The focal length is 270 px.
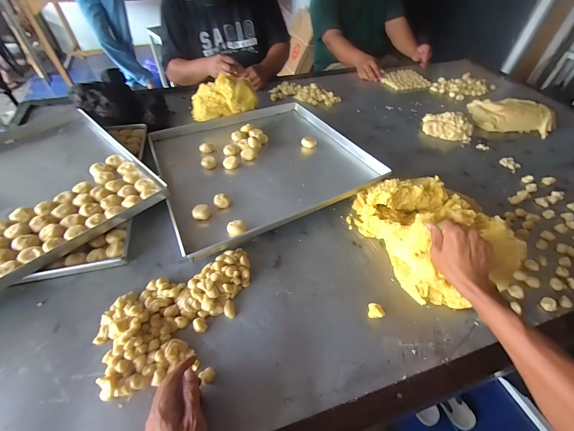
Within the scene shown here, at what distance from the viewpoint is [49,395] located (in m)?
0.39

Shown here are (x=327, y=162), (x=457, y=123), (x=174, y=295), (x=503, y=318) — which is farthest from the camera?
(x=457, y=123)

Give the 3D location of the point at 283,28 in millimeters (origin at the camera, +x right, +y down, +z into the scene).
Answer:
(-16, -775, 1138)

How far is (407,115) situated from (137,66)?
7.267 ft

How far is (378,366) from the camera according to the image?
437mm

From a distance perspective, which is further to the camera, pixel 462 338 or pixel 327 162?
pixel 327 162

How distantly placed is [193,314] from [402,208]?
0.49 meters

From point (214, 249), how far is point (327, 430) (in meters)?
0.35

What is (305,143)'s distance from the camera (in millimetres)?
781

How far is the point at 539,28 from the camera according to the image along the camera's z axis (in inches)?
70.62

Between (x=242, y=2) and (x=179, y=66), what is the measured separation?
344mm

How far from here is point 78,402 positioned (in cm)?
39.2

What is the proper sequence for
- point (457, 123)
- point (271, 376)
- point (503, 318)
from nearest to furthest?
point (503, 318) < point (271, 376) < point (457, 123)

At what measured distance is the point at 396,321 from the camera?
1.577 feet

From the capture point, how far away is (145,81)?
2269 millimetres

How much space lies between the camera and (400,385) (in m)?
0.41

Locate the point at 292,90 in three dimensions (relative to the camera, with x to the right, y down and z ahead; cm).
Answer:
(1.9, -47.0, 103.5)

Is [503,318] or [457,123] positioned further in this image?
[457,123]

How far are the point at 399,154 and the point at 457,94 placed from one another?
46.4 centimetres

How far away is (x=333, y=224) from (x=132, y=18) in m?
2.37

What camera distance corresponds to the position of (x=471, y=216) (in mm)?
532

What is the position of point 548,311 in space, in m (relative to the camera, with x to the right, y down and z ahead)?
(0.469, 0.172, 0.491)

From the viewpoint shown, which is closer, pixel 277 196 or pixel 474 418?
pixel 277 196
